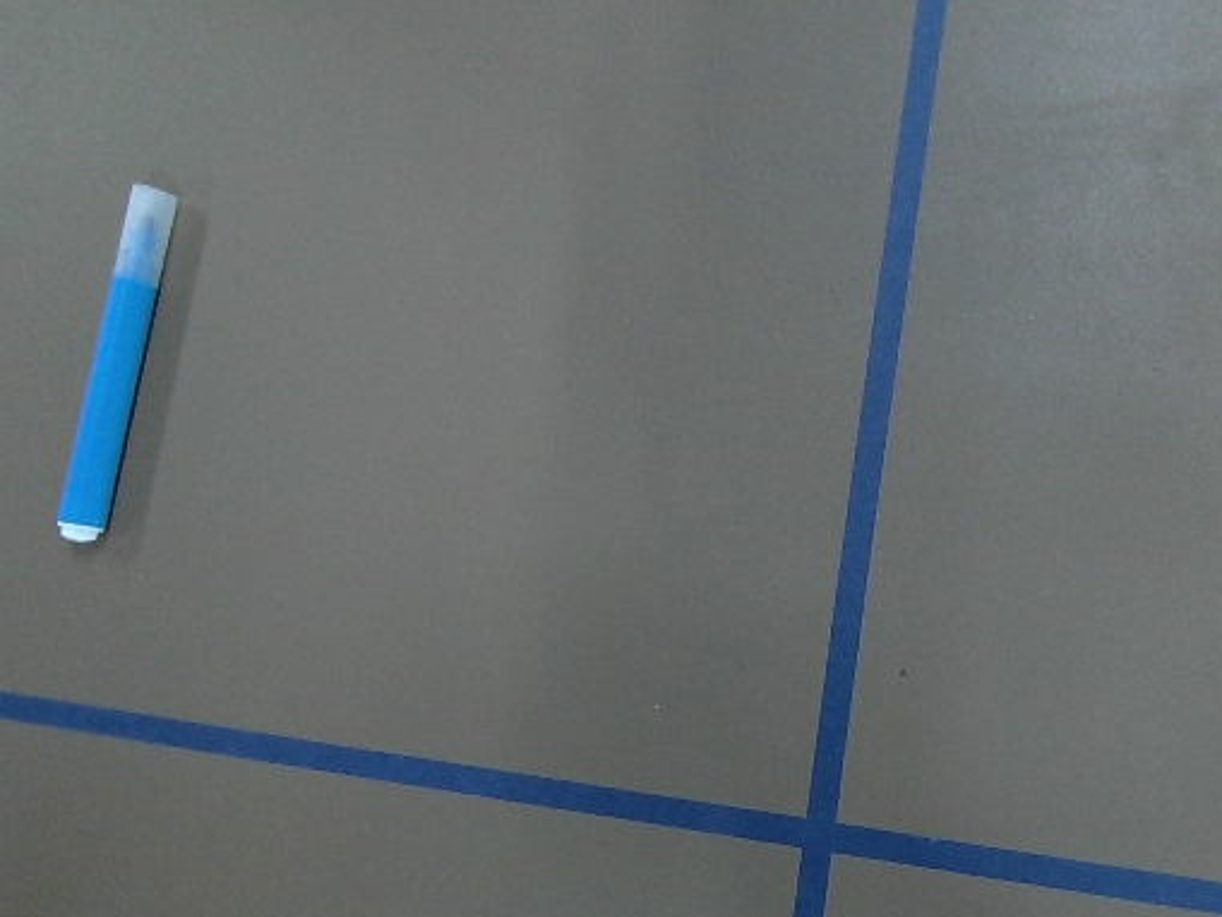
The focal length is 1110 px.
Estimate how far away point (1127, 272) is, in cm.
37.0
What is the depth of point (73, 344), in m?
0.422
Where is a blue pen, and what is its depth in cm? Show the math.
Location: (152, 207)
Edges: (78, 542), (155, 188)
Size in the image = √((155 − 78)² + (542 − 188)²) = 362 px
True size ≈ 13.4 cm
Depth = focal length × true size ÷ size in the image = 1110 × 13.4 ÷ 362 = 41.1 cm
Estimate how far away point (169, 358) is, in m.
0.416
